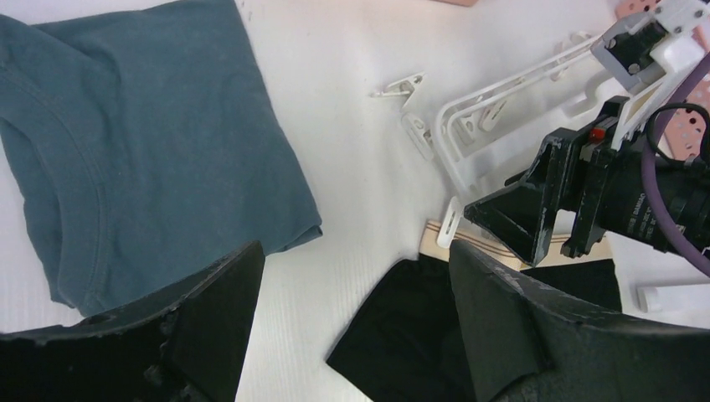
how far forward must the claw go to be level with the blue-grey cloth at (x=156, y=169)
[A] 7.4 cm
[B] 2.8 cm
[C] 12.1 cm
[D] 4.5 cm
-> C
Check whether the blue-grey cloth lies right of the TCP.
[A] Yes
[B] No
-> B
